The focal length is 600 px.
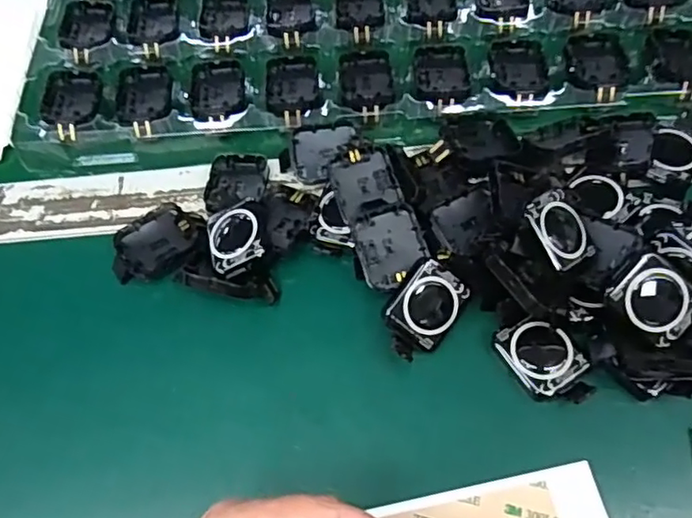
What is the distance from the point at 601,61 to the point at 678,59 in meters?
0.045

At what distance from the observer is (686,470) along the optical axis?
0.273 meters

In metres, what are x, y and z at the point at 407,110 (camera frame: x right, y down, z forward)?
(0.036, -0.089, 0.360)

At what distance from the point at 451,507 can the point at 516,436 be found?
49 mm

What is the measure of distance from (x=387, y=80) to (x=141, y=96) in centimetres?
15.2

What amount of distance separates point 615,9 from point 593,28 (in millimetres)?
25

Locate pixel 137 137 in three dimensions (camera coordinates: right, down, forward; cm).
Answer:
(-12.7, -7.4, 36.2)

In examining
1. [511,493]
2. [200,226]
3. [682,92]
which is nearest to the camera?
[511,493]

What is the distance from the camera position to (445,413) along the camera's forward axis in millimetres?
294

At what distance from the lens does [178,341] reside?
310 millimetres

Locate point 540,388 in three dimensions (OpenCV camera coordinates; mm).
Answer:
(90, 60, 282)

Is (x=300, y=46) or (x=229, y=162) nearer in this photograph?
(x=229, y=162)

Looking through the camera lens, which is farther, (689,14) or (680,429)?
(689,14)

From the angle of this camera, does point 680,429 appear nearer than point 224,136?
Yes

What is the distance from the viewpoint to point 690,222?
30.7 centimetres

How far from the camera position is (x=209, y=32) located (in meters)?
0.393

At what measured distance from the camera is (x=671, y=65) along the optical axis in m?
0.365

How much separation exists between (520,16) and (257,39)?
0.170m

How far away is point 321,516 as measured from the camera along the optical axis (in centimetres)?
21.0

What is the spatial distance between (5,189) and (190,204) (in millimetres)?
114

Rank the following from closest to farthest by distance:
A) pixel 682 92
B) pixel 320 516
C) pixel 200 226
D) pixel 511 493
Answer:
1. pixel 320 516
2. pixel 511 493
3. pixel 200 226
4. pixel 682 92

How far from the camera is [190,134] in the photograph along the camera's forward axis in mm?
363

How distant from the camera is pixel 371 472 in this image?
282 mm
